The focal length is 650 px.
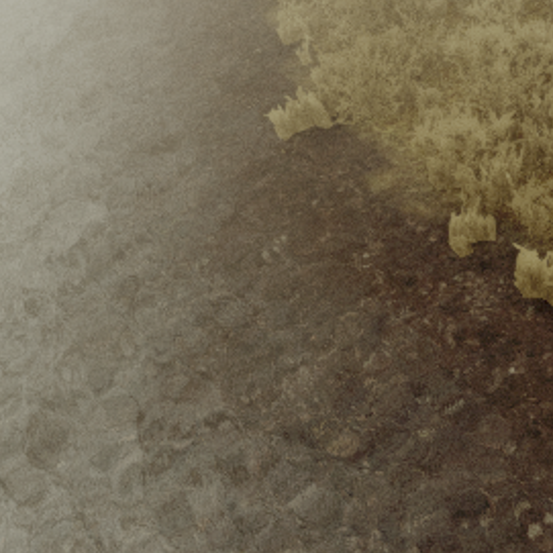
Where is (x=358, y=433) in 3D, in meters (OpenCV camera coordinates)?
(0.44, 0.91, 3.85)

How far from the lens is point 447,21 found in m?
6.29

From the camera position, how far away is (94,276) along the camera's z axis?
5366 millimetres

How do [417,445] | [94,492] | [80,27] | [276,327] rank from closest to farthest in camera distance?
[417,445], [94,492], [276,327], [80,27]

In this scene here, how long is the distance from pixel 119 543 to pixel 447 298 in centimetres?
251

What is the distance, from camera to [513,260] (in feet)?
14.4

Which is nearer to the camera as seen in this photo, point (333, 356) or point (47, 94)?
point (333, 356)

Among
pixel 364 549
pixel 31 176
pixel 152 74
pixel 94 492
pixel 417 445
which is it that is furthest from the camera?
pixel 152 74

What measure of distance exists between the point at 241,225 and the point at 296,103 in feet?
3.87

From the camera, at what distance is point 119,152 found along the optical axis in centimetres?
651

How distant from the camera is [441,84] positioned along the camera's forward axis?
561cm

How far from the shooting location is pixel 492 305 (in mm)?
4203

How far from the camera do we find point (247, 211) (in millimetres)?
5363

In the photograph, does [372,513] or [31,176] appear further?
[31,176]

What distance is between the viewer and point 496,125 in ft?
14.8

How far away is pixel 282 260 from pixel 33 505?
8.05ft

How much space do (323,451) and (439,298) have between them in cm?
123

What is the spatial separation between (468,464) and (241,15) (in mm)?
5741

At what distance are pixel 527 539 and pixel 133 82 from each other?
6002mm

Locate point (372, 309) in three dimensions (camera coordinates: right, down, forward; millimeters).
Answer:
(580, 221, 4399)

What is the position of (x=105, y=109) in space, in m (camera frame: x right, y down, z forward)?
(-1.93, -1.86, 7.16)

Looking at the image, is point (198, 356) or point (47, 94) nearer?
point (198, 356)

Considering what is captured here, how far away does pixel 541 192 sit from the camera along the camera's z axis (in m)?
4.31
